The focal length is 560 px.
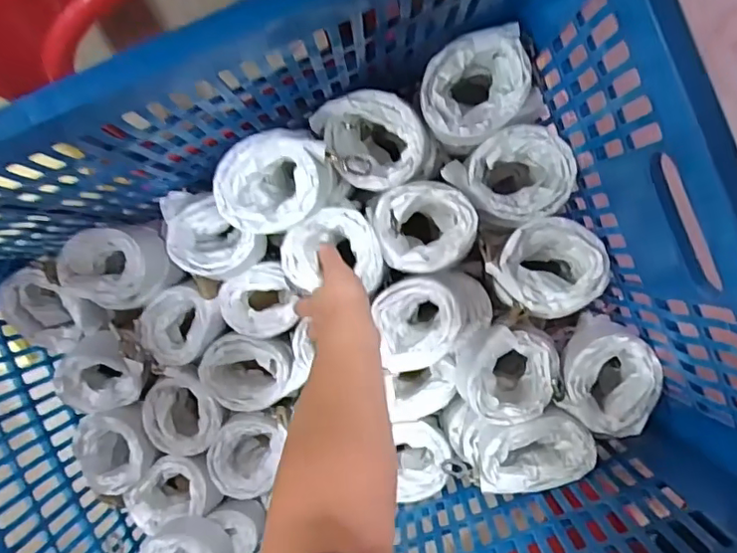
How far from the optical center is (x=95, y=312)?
0.68m

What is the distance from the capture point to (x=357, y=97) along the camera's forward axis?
0.53 metres

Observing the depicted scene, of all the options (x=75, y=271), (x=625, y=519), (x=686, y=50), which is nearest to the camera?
(x=686, y=50)

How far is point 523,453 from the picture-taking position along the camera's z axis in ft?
2.01

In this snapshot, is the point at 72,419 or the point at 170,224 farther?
the point at 72,419

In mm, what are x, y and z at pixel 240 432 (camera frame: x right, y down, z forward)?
(-151, 183, 662)

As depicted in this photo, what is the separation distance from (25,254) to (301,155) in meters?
0.37

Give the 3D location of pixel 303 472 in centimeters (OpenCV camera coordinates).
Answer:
(-3.8, 11.7, 33.5)

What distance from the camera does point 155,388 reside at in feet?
2.18

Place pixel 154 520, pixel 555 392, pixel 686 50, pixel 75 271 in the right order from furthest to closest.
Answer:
1. pixel 154 520
2. pixel 75 271
3. pixel 555 392
4. pixel 686 50

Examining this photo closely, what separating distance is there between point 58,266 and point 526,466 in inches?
21.29

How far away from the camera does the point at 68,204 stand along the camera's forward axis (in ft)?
1.72

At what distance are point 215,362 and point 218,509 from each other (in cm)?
18.3

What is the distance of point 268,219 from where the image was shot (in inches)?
20.33

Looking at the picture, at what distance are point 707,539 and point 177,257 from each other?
0.54 metres

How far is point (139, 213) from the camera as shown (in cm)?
72.1

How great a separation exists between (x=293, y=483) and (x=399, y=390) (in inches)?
14.74

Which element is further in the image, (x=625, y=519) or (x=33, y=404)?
(x=33, y=404)

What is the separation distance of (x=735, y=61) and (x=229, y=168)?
68.7cm

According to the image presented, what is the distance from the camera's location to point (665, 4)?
335 millimetres

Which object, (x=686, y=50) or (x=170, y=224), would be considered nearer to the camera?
(x=686, y=50)

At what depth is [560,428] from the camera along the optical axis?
56.0 centimetres

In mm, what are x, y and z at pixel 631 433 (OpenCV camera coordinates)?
(256, 153, 548)
